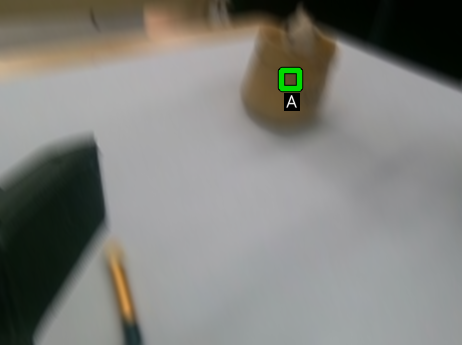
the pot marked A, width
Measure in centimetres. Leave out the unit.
7.3
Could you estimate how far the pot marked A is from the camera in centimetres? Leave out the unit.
31.9
